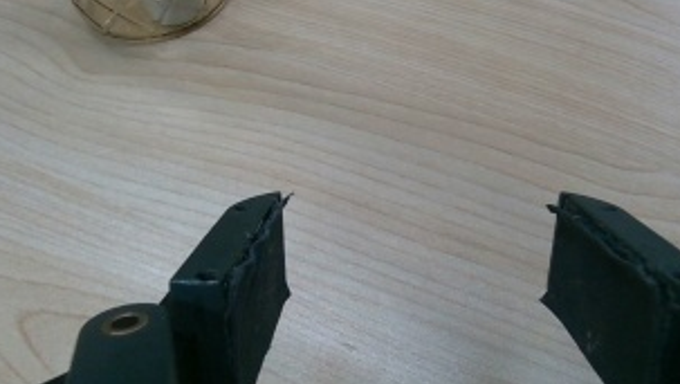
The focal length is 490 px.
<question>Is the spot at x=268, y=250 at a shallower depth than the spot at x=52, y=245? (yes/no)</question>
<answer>Yes.</answer>
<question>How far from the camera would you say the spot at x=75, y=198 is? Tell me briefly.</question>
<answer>The spot at x=75, y=198 sits about 0.178 meters away.</answer>
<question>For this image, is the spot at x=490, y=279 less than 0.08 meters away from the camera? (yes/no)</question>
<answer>No.</answer>
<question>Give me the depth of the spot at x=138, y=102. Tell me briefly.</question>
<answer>I'd estimate 0.201 meters.</answer>
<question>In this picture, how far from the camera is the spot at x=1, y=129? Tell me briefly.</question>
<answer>About 0.199 meters from the camera.</answer>
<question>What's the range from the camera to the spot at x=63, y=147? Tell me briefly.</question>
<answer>It's about 0.192 meters away.</answer>
